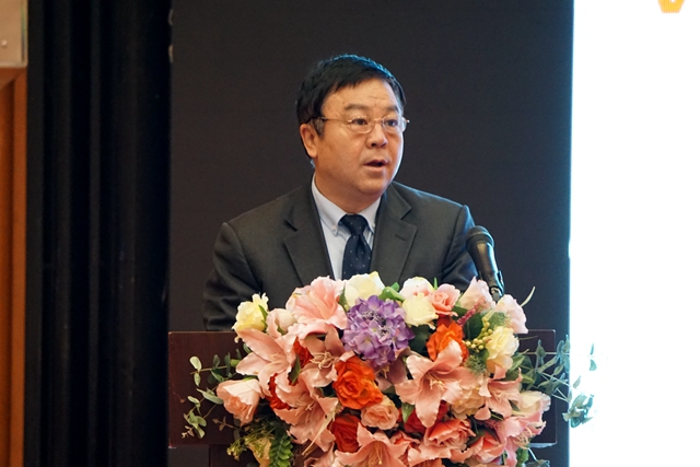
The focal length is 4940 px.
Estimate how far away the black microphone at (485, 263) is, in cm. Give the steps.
Edges: (472, 227), (502, 296)
True size across the view ≈ 13.3 cm
Size in pixels = √((502 - 472)² + (296 - 227)²) = 75 px
Depth = focal length · true size / size in pixels = 4940 · 13.3 / 75 = 876.0 cm
